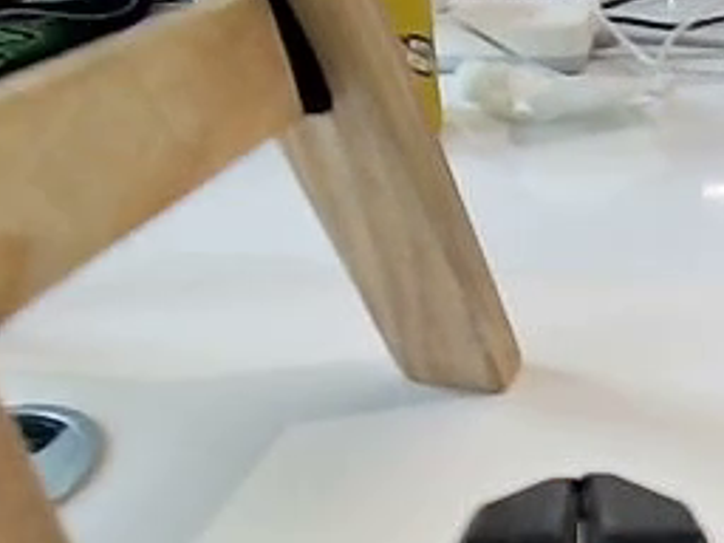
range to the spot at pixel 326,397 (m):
0.276
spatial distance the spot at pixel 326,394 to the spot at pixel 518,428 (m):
0.064
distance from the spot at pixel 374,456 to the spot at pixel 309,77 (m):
0.098
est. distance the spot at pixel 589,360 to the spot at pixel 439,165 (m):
0.085
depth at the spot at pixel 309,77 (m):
0.225
